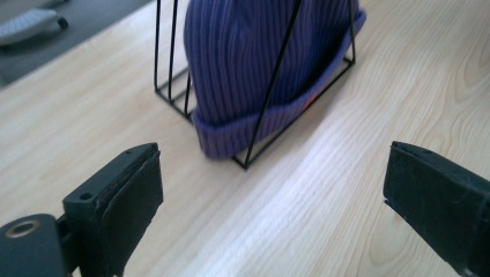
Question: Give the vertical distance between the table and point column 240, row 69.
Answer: about 10.1 centimeters

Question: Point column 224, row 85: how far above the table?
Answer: about 9.4 centimeters

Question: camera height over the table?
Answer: about 22.3 centimeters

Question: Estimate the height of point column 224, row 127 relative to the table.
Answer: about 5.4 centimeters

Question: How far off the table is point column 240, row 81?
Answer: about 9.2 centimeters

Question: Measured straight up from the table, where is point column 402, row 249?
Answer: about 0.0 centimeters

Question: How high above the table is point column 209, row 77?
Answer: about 10.1 centimeters

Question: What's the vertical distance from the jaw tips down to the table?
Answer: about 12.3 centimeters

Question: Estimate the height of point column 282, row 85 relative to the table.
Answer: about 5.2 centimeters

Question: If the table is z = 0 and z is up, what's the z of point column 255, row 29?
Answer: about 12.3 centimeters

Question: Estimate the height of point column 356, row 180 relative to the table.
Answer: about 0.0 centimeters

